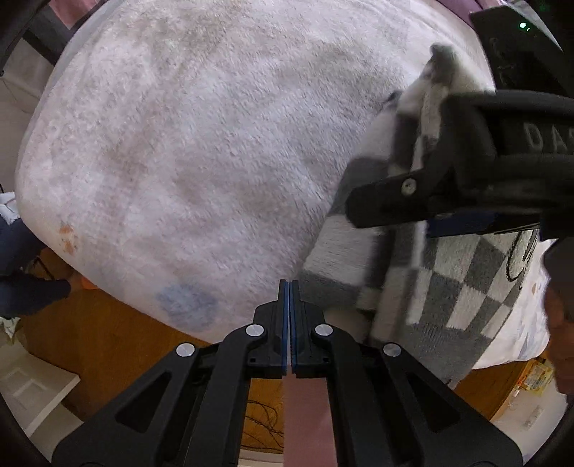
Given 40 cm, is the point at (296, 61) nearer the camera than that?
yes

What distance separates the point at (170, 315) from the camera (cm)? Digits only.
21.6

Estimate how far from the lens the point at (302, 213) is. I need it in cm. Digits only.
21.9

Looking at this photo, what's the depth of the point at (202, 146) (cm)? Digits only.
21.3

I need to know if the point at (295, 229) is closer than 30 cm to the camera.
yes

